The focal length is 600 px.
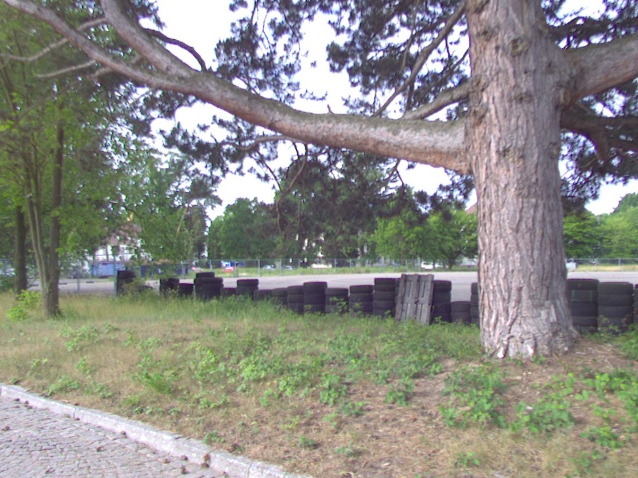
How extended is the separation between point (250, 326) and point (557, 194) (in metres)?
6.70

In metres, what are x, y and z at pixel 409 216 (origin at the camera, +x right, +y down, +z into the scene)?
(1.92, -0.45, 12.65)

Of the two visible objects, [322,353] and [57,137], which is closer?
[322,353]

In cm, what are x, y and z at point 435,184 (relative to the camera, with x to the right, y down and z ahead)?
(245, -109, 1254)

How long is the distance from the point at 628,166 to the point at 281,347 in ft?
23.1

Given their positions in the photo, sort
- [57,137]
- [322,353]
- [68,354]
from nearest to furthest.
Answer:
[322,353] → [68,354] → [57,137]

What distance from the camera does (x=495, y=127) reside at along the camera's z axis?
596 centimetres

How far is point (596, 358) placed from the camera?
5490 millimetres

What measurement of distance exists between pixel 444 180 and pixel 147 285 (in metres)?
9.21

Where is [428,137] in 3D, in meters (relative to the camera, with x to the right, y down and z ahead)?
(1.32, -1.19, 7.29)

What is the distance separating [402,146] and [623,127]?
2.89m

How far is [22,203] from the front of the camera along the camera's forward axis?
17081 mm

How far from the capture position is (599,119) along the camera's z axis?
282 inches

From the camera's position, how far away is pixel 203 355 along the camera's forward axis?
824 cm

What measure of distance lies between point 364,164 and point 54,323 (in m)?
7.26

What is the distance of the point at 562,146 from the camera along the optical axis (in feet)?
19.6

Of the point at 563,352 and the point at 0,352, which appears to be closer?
the point at 563,352

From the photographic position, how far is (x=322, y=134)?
8.18 meters

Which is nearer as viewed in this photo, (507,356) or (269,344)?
(507,356)

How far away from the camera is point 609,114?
286 inches

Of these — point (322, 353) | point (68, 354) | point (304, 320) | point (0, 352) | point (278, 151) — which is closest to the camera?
point (322, 353)

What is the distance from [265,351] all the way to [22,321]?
810 centimetres

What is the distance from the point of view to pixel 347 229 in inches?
482
